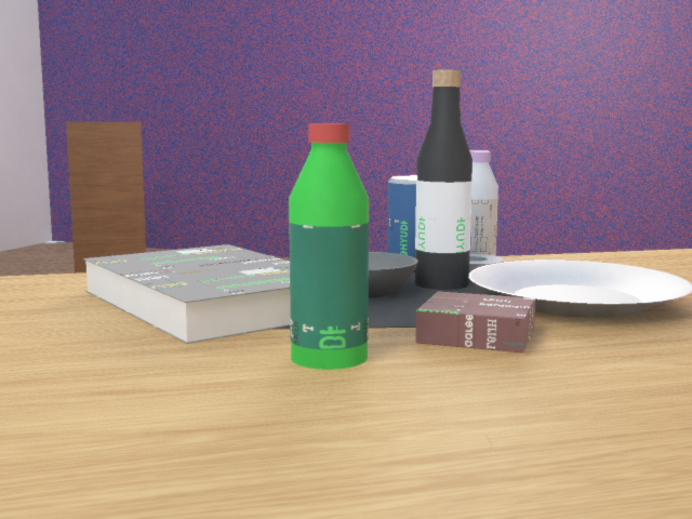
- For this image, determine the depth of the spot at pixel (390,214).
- 96.9 centimetres
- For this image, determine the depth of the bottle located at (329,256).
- 58.2 centimetres
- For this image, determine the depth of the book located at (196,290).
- 69.8 centimetres
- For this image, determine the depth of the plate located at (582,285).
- 86.9 centimetres
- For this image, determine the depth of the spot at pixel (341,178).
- 58.2 centimetres
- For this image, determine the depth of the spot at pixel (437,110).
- 85.3 centimetres
